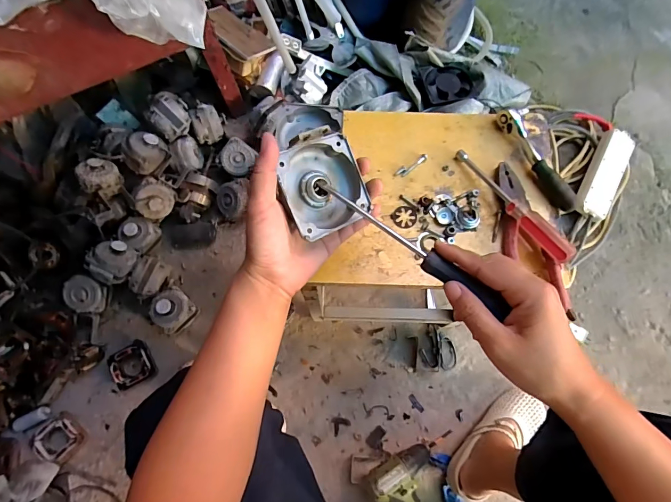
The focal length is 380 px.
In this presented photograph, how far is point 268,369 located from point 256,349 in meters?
0.02

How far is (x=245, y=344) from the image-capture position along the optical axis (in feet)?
1.04

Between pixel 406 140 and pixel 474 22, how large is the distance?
873mm

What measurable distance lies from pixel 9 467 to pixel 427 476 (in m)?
0.82

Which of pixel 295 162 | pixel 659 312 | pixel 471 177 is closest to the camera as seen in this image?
pixel 295 162

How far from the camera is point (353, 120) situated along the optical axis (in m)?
0.48

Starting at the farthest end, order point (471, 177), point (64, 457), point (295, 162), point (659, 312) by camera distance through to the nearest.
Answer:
point (659, 312) > point (64, 457) > point (471, 177) > point (295, 162)

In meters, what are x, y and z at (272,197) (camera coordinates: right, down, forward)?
(-0.052, -0.044, 0.313)

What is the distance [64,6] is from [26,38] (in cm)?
4.2

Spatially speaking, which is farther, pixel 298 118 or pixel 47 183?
pixel 47 183

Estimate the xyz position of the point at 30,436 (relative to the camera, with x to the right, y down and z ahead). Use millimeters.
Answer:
(-624, 381, 773)

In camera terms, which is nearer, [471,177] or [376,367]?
[471,177]

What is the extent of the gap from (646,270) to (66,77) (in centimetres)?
113.1

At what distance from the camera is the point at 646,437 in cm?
26.6

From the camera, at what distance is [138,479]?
0.923 ft

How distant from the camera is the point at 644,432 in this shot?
268 millimetres

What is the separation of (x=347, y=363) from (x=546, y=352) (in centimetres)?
59.1

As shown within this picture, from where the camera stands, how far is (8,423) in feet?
2.48

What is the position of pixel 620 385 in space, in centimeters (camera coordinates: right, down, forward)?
(61.9, 29.2, 82.0)

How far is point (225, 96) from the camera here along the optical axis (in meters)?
0.87

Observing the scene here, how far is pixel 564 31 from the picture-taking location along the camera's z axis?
112.5 cm

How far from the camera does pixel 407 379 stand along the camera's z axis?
0.81m
